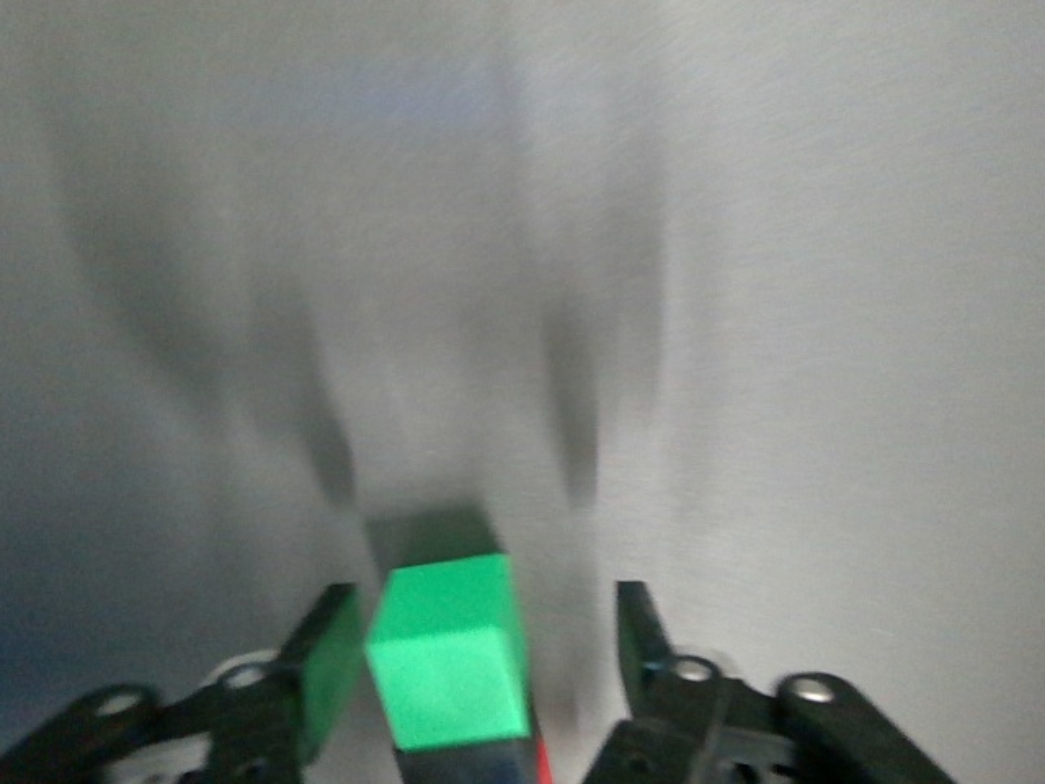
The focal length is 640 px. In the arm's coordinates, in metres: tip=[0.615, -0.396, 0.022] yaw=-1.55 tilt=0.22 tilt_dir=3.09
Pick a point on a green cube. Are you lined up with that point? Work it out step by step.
Green cube: at (443, 654)
Spot straight below the gripper: (487, 638)
Error right in the image ≈ -0.009 m
Error up in the image ≈ 0.011 m, ignoring height (the point only appears below the landing spot because of the viewpoint)
Image right, in the arm's axes = (cos(yaw), sin(yaw)) = (cos(-1.55), sin(-1.55)) = (0.021, -1.000)
Image up, in the arm's axes = (-sin(yaw), cos(yaw)) = (1.000, 0.021)
Move = error right × image right + error up × image up = -0.009 × (0.021, -1.000) + 0.011 × (1.000, 0.021) = (0.011, 0.009) m
Target = tip + move = (0.615, -0.396) + (0.011, 0.009) = (0.626, -0.387) m
Distance to move = √(0.011² + 0.009²) = 0.014 m
Lined up (within 0.02 m)? 0.014 < 0.02, so yes
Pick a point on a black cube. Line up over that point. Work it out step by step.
Black cube: at (472, 761)
Spot straight below the gripper: (487, 638)
Error right in the image ≈ -0.003 m
Error up in the image ≈ -0.019 m
Image right, in the arm's axes = (cos(yaw), sin(yaw)) = (cos(-1.55), sin(-1.55)) = (0.021, -1.000)
Image up, in the arm's axes = (-sin(yaw), cos(yaw)) = (1.000, 0.021)
Move = error right × image right + error up × image up = -0.003 × (0.021, -1.000) + (-0.019) × (1.000, 0.021) = (-0.019, 0.003) m
Target = tip + move = (0.615, -0.396) + (-0.019, 0.003) = (0.596, -0.393) m
Distance to move = √((-0.019)² + 0.003²) = 0.019 m
Lined up before moving (within 0.02 m)? 0.019 < 0.02, so yes
